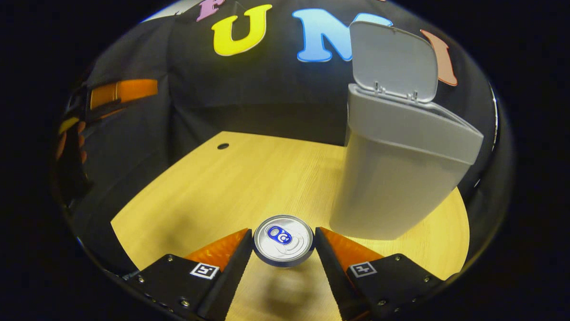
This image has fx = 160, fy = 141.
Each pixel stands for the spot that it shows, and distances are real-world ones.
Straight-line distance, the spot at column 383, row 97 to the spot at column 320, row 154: 0.301 metres.
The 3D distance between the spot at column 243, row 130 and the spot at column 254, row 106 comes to 0.148 metres.
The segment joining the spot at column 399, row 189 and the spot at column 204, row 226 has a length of 0.385 metres.
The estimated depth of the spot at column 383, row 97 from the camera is 0.219 metres.
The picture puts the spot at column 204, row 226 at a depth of 0.290 metres.
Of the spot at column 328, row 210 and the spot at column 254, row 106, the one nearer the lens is the spot at column 328, row 210.
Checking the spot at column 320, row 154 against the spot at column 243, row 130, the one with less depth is the spot at column 320, row 154.
